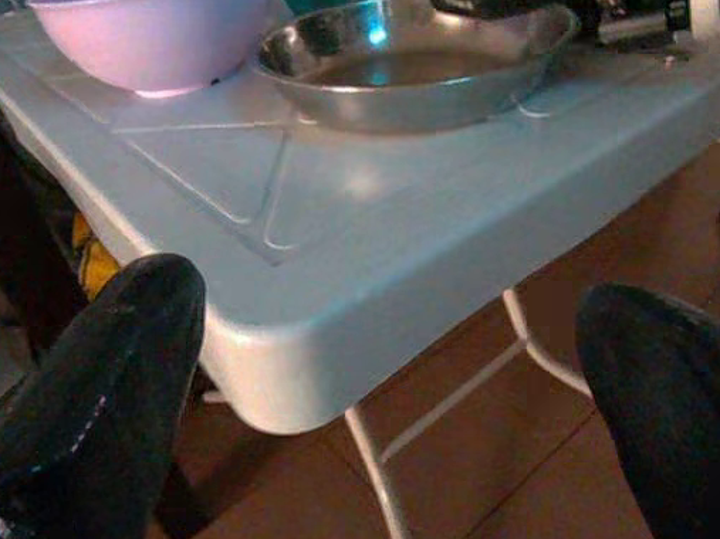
more distant of the point at <389, 180> / the white counter near <360, 273> = the point at <389, 180>
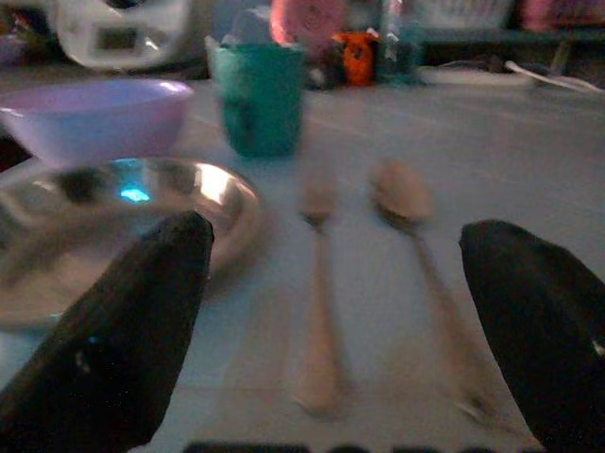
more distant of the point at <286, 394> / the point at <15, 240> = the point at <15, 240>
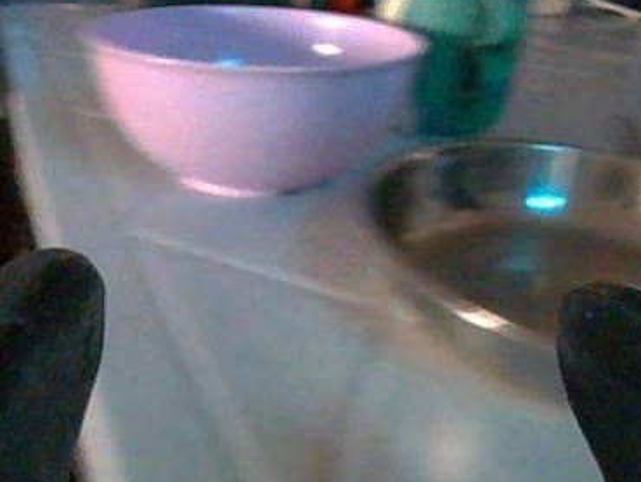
more distant of the point at <295, 423> / the bowl near <252, 89> = the bowl near <252, 89>
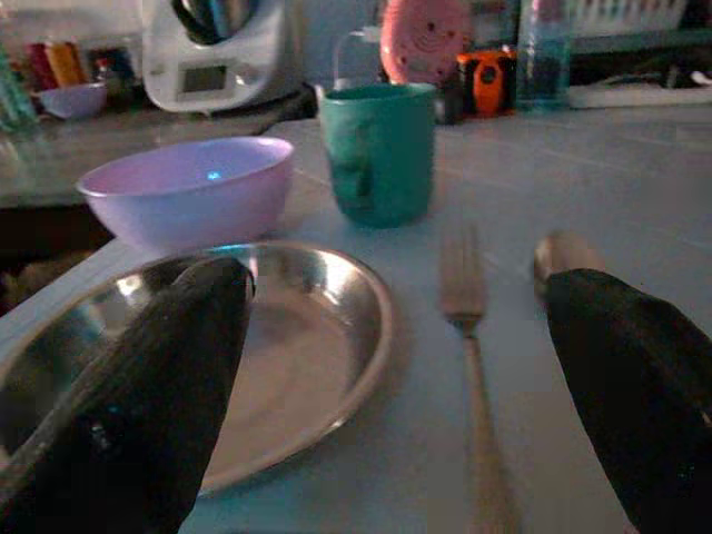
more distant of the fork near <467, 335> / the point at <472, 213> = the point at <472, 213>
